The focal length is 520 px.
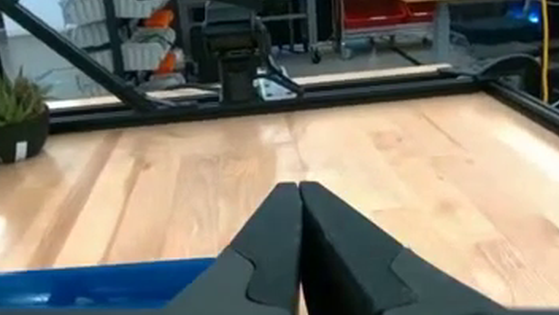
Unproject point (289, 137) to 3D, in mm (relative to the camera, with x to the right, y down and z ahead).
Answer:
(12, -27, 662)

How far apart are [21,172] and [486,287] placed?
0.522 m

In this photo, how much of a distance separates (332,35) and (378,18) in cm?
44.2

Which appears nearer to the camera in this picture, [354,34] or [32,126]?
[32,126]

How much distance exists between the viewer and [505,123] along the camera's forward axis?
0.655 m

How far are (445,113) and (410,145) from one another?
0.419 ft

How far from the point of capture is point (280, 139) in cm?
65.8

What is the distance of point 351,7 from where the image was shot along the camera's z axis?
4595 millimetres

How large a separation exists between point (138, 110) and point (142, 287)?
426mm

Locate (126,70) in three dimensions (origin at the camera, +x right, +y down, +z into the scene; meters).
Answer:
(-0.857, -0.483, 2.782)

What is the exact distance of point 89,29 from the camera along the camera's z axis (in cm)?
267.7

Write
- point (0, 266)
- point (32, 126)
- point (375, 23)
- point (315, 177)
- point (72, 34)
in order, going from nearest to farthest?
point (0, 266) → point (315, 177) → point (32, 126) → point (72, 34) → point (375, 23)

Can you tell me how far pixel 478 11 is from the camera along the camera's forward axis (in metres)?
3.336

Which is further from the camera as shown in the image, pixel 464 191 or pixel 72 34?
pixel 72 34

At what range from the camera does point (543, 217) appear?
455 millimetres

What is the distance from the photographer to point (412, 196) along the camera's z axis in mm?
499

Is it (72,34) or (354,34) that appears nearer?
(72,34)

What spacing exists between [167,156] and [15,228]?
0.643ft

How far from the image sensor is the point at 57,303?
0.374m

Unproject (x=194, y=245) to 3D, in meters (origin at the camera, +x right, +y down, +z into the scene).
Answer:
(-0.074, 0.075, 0.444)

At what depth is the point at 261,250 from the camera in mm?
74

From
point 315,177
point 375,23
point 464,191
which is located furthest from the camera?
point 375,23

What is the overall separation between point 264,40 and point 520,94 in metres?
0.358
